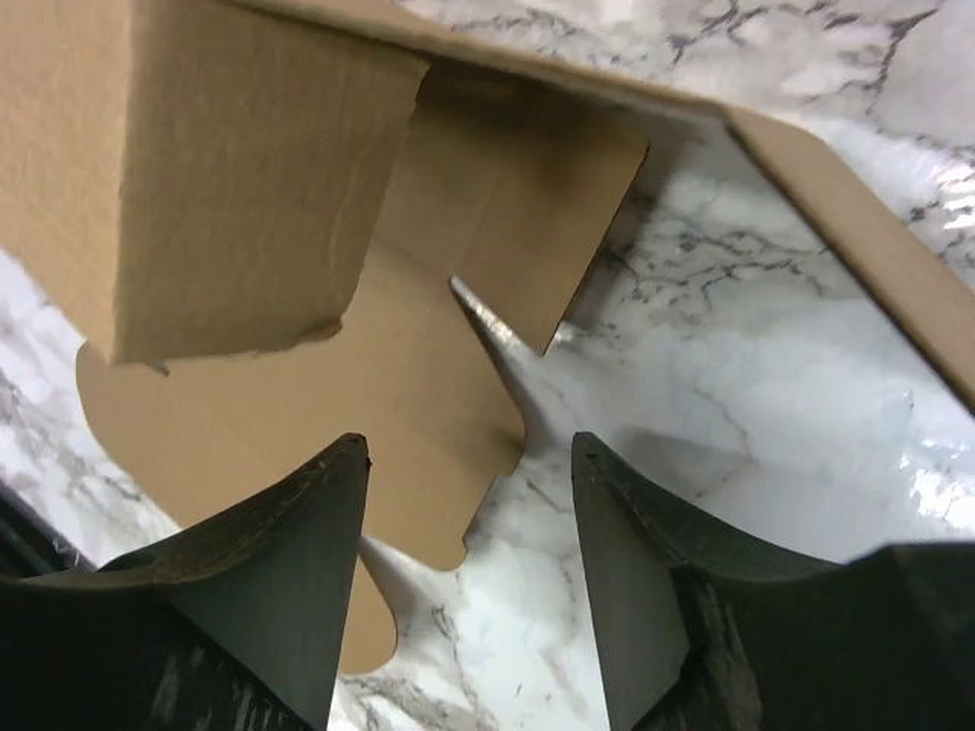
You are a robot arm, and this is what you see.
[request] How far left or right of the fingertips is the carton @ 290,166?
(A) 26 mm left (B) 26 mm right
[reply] A
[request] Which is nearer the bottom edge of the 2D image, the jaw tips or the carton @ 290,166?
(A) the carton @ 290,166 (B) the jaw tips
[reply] B
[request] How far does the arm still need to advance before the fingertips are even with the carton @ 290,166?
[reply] 6 mm
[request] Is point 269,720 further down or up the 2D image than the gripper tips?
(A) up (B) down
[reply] B
